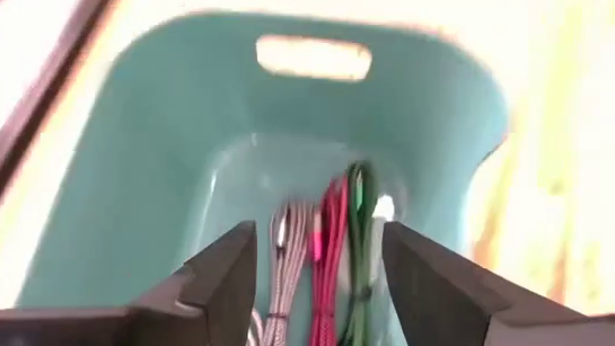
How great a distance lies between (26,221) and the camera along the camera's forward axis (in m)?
0.263

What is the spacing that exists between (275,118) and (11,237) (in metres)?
0.214

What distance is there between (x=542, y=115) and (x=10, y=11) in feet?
1.446

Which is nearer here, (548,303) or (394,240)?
(548,303)

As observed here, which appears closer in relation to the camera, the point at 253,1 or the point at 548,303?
the point at 548,303

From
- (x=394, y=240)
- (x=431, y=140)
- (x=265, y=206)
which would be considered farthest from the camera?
(x=265, y=206)

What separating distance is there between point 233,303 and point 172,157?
18.1 centimetres

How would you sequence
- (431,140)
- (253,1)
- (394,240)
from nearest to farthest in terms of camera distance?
(394,240) < (431,140) < (253,1)

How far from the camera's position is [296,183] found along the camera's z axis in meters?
0.252

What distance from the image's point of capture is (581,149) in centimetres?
25.0

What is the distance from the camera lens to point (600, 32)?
270mm

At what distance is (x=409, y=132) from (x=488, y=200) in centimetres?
7.3

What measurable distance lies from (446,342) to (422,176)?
0.564 feet

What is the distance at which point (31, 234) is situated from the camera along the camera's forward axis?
26.0 cm

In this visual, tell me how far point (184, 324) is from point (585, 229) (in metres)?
0.268

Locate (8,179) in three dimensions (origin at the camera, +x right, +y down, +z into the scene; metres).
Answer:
(-0.231, 0.005, 0.272)

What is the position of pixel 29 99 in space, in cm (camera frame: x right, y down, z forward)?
(-22.4, -5.9, 28.6)

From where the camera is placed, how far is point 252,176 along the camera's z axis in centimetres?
25.6

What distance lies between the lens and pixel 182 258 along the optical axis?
9.68 inches

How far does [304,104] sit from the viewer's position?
0.801ft

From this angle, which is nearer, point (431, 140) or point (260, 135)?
point (431, 140)

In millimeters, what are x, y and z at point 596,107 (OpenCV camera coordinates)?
(199, -45, 256)

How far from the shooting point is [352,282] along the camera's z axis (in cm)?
22.8
